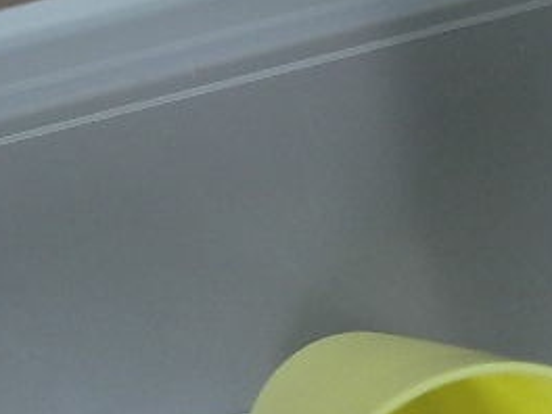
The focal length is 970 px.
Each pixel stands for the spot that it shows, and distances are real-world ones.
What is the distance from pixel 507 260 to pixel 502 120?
0.037 meters

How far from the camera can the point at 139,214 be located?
0.260m

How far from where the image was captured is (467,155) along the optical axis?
0.852 ft

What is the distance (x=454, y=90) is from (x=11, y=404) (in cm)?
14.5

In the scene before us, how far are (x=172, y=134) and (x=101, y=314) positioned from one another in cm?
5.2

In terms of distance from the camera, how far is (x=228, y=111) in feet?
0.846

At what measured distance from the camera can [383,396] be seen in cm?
20.6

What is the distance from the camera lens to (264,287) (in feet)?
0.861

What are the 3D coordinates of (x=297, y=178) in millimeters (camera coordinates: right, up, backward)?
(6, 8, -260)

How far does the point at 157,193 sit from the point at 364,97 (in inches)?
2.39

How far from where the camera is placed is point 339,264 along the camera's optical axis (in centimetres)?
26.2

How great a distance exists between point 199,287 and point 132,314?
19 millimetres

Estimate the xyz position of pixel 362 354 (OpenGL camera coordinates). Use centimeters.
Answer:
(2.1, -3.5, -23.9)

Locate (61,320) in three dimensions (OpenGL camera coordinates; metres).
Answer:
(-0.057, -0.030, -0.262)

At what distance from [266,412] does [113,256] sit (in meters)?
0.057

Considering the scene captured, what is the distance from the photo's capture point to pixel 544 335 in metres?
0.264

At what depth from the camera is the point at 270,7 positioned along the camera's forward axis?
0.819ft

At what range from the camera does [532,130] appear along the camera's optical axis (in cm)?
25.9
